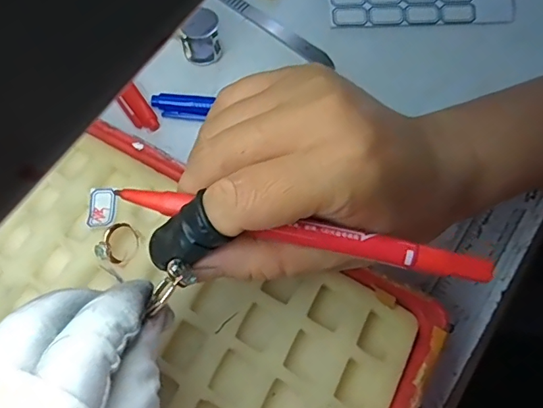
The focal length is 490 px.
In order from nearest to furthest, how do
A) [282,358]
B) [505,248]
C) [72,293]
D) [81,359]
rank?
[81,359], [72,293], [282,358], [505,248]

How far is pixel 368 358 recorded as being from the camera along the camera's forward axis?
232mm

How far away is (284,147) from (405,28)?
204 mm

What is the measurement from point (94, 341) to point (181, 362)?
0.308 feet

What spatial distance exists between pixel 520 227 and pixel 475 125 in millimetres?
90

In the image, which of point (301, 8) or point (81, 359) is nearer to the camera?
point (81, 359)

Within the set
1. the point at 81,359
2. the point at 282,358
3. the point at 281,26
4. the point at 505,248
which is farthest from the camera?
the point at 281,26

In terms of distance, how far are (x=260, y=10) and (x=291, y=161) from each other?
0.666ft

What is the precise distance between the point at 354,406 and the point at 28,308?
149 millimetres

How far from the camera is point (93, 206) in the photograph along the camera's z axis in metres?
0.24

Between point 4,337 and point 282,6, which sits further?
point 282,6

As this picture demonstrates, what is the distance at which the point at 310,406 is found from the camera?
0.729 ft

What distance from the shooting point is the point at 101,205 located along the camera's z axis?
244mm

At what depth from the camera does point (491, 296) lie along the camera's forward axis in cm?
27.0

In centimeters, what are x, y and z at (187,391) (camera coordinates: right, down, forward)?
(-3.9, 8.5, 22.3)

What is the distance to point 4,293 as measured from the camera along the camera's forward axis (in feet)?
0.74

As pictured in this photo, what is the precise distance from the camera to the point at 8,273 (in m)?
0.23

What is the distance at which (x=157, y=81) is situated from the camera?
0.30 metres

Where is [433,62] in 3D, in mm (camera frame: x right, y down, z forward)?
(101, -90, 322)

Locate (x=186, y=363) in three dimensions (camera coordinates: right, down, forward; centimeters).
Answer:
(-4.0, 7.4, 22.9)

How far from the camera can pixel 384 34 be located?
1.059ft

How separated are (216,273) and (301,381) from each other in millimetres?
81

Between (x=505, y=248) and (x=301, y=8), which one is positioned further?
(x=301, y=8)
